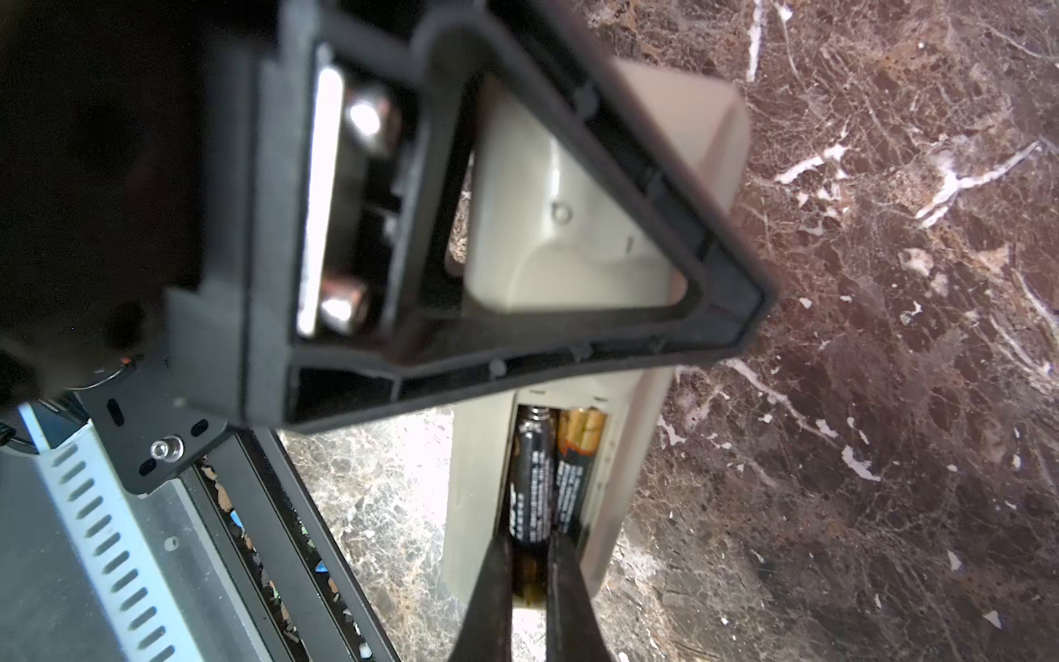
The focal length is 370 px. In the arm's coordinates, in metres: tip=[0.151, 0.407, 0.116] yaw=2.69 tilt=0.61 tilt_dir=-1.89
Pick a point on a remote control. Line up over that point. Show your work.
Remote control: at (573, 257)
Where the gripper would land: (538, 472)
Offset right in the picture ≈ 0.012 m
Offset up in the picture ≈ 0.059 m
Picture right, in the arm's axes = (cos(yaw), sin(yaw)) = (cos(2.69), sin(2.69)) = (-0.900, 0.436)
Picture up, in the arm's axes = (-sin(yaw), cos(yaw)) = (-0.436, -0.900)
Move = offset right × picture right + offset up × picture up = 0.012 × (-0.900, 0.436) + 0.059 × (-0.436, -0.900) = (-0.037, -0.048) m
New position = tip + move = (0.151, 0.407) + (-0.037, -0.048) = (0.114, 0.359) m
Length of the move = √((-0.037)² + (-0.048)²) = 0.061 m
Lined up before moving (within 0.02 m)? 0.061 ≥ 0.02, so no
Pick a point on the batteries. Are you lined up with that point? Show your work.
Batteries: at (529, 482)
Where the gripper would land: (538, 472)
Offset right in the picture ≈ 0.002 m
Offset up in the picture ≈ 0.018 m, after correcting for the viewing angle (in raw pixels, the point is below the landing spot)
Picture right, in the arm's axes = (cos(yaw), sin(yaw)) = (cos(2.69), sin(2.69)) = (-0.900, 0.436)
Picture up, in the arm's axes = (-sin(yaw), cos(yaw)) = (-0.436, -0.900)
Move = offset right × picture right + offset up × picture up = 0.002 × (-0.900, 0.436) + 0.018 × (-0.436, -0.900) = (-0.010, -0.015) m
New position = tip + move = (0.151, 0.407) + (-0.010, -0.015) = (0.141, 0.392) m
Length of the move = √((-0.010)² + (-0.015)²) = 0.018 m
Lined up (within 0.02 m)? 0.018 < 0.02, so yes
